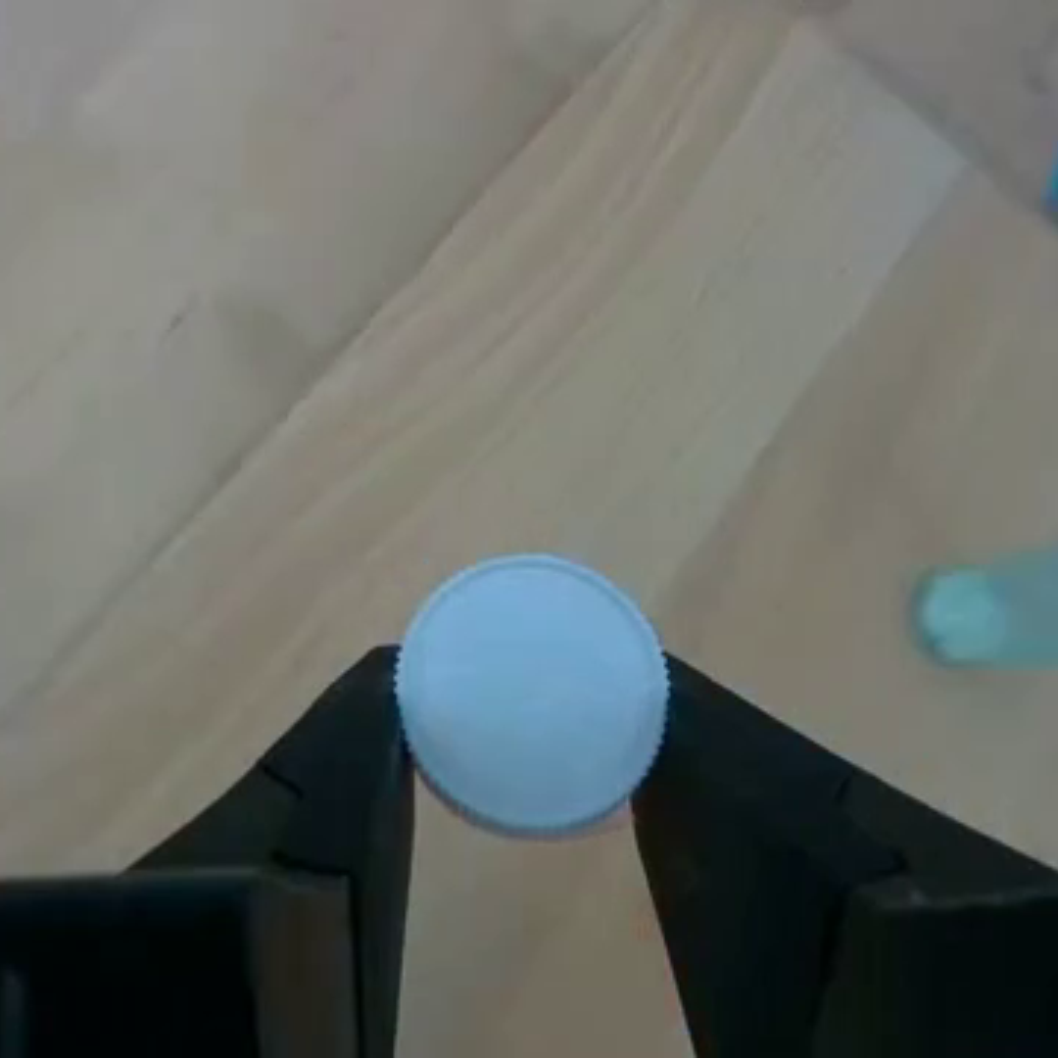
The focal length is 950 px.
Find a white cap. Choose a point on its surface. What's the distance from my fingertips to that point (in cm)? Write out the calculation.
Where the fingertips would meet: at (525, 703), depth ≈ 11.0 cm
White cap: at (530, 665), depth ≈ 9.2 cm
Ahead = object depth - fingertip depth = 9.2 - 11.0 = -1.8 cm
Right of the fingertips ≈ -0.1 cm
Down from the fingertips ≈ -0.7 cm
Total distance = √(ahead² + right² + down²) = √((-1.8)² + (-0.1)² + (-0.7)²) = 1.9 cm
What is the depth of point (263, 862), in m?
0.061
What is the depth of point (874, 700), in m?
0.212
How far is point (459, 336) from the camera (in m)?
0.210
